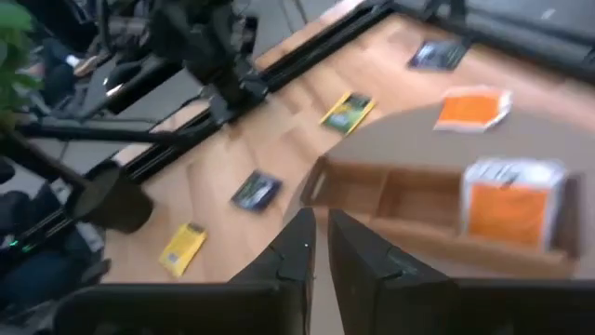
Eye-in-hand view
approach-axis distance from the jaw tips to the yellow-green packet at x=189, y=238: 30.5 cm
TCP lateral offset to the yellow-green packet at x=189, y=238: 17.7 cm left
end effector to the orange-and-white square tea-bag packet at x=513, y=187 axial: 14.0 cm
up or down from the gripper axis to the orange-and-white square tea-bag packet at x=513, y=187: down
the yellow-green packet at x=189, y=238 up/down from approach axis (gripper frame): 20.9 cm down
